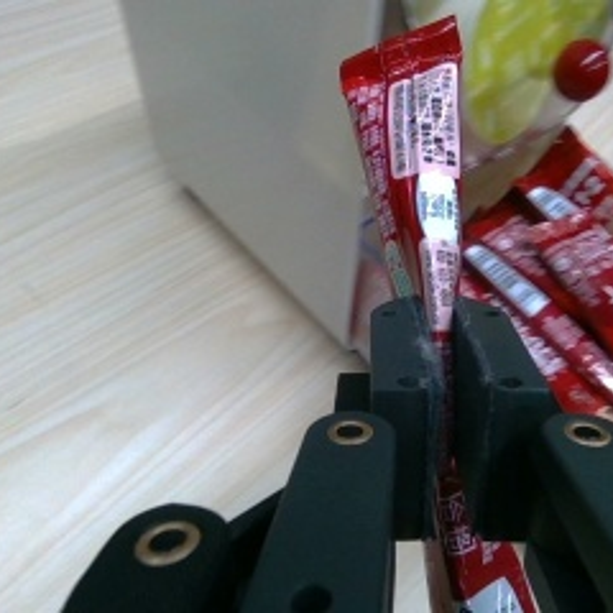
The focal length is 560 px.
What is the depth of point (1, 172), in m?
0.299
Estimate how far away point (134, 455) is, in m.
0.216
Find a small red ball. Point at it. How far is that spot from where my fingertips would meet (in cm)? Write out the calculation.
Where the fingertips would meet: at (433, 343), depth ≈ 11.4 cm
Small red ball: at (583, 65), depth ≈ 15.8 cm
Forward = object depth - fingertip depth = 15.8 - 11.4 = 4.4 cm
Right of the fingertips ≈ 4.7 cm
Down from the fingertips ≈ -7.7 cm
Total distance = sqrt(forward^2 + right^2 + down^2) = sqrt(4.4^2 + 4.7^2 + (-7.7)^2) = 10.0 cm
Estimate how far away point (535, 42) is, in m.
0.177
